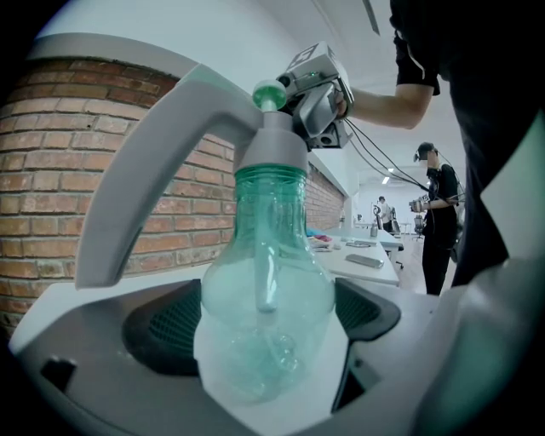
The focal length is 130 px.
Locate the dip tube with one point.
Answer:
[266,264]

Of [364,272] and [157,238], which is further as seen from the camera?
[364,272]

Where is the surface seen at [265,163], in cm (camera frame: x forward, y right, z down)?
(7.8, -0.4, -3.6)

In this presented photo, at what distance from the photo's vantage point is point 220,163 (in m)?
0.477

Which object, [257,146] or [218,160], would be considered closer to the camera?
[257,146]

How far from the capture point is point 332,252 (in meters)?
0.612

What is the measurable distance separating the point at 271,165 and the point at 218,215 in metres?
0.454

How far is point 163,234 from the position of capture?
32.6cm

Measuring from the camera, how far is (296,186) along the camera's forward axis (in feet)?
0.281

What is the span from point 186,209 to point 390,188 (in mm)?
4835

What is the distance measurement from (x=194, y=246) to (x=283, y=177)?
17.58 inches

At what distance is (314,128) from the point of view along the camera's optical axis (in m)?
0.093

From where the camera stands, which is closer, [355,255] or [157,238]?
[157,238]

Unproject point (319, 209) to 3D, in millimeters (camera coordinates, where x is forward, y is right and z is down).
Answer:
(1441, 557, -107)

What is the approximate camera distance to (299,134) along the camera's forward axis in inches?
3.73

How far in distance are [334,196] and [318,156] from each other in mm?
1268

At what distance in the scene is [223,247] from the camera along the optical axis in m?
0.498

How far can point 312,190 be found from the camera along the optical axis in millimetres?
1233
